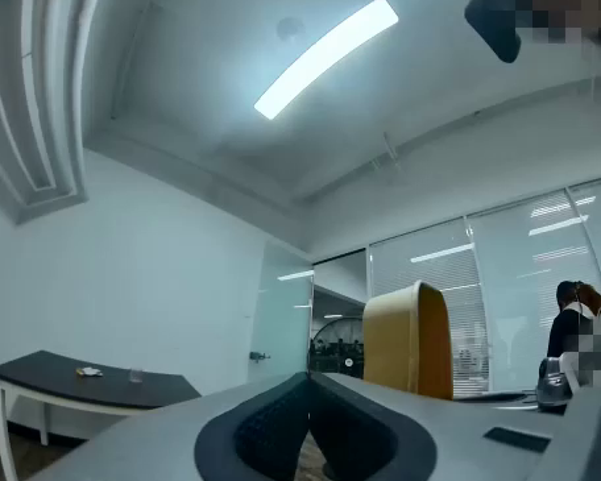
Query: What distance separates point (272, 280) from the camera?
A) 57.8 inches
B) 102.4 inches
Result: B
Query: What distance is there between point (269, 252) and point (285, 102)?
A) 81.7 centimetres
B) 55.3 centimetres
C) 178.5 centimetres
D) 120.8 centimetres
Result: C
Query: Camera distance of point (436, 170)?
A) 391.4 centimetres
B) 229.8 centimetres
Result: B
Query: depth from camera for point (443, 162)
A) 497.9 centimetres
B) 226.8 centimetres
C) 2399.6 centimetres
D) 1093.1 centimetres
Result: B
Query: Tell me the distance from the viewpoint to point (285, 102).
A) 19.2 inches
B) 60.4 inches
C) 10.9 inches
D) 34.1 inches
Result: B
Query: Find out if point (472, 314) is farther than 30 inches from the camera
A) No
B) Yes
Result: B
